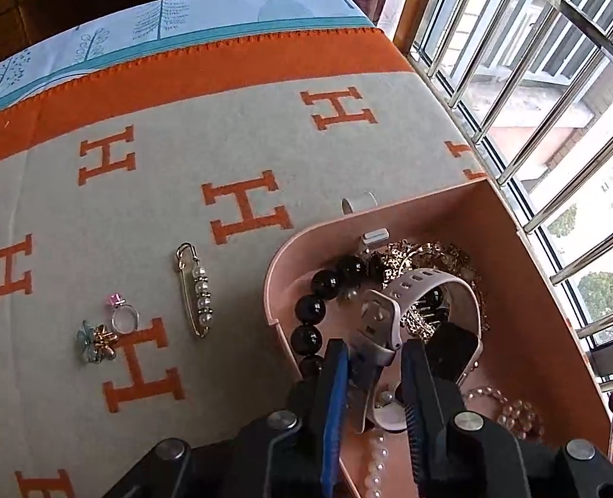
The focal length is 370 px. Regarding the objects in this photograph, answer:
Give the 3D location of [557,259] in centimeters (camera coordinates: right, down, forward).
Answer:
(47.7, 1.8, 58.1)

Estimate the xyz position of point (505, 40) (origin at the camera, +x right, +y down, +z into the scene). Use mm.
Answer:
(384, -436, 577)

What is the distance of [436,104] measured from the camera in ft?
0.897

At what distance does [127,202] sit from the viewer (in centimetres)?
21.3

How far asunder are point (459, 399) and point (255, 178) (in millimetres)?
180

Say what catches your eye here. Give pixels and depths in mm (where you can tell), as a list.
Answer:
- blanket [74,225]: 203 mm
- pink jewelry box [533,275]: 159 mm
- pale watch strap [419,288]
- pearl pin [196,290]: 187 mm

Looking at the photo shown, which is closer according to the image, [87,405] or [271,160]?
[87,405]

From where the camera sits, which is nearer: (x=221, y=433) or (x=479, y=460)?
(x=479, y=460)

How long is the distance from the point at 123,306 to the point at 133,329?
0.014 meters

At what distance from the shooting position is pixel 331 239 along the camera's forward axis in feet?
0.554

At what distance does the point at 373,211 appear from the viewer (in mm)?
163

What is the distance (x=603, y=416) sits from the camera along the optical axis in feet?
0.405

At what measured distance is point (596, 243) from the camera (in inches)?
19.15

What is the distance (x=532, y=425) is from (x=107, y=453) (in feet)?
0.751

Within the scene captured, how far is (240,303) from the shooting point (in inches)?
7.46

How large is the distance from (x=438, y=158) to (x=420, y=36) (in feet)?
2.544

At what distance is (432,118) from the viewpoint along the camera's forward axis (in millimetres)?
264

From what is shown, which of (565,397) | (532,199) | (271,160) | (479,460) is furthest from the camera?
(532,199)
